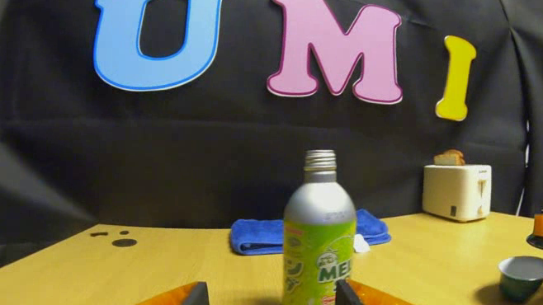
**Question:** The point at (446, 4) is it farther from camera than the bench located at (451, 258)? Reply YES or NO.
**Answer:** YES

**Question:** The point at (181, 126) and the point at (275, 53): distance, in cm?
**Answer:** 25.6

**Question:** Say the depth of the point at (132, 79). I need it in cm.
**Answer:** 46.7

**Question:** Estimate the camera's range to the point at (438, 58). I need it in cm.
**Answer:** 60.9

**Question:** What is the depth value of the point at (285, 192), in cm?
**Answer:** 58.8

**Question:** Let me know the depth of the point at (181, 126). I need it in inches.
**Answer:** 20.3

